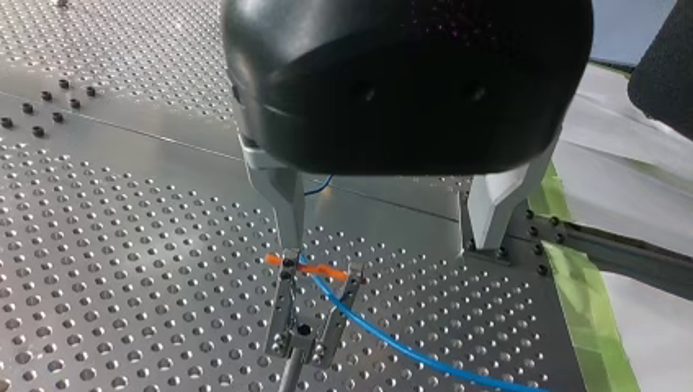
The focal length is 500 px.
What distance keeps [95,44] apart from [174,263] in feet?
1.271

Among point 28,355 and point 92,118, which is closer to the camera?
point 28,355

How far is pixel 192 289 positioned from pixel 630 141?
73.8cm

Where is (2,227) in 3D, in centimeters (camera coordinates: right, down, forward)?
(-26.3, 1.2, 37.4)

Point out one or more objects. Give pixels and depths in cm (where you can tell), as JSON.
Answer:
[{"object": "blue cable", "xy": [393, 343]}, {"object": "fork clip", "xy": [337, 316], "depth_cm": 20.5}]

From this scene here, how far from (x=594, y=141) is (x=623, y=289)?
1.146ft

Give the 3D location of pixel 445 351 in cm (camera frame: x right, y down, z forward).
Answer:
(7.2, 10.9, 38.7)

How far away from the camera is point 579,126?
80.4 cm

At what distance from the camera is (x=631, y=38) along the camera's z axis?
114.2 centimetres

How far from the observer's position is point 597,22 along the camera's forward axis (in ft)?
3.857

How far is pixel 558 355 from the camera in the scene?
40.9cm

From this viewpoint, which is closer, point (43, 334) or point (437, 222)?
point (43, 334)

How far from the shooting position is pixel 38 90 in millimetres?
520

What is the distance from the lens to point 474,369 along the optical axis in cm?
37.7

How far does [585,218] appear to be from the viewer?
583 mm

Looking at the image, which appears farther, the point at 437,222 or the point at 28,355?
the point at 437,222

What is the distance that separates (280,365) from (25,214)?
0.236m

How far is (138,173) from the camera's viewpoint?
0.457 meters
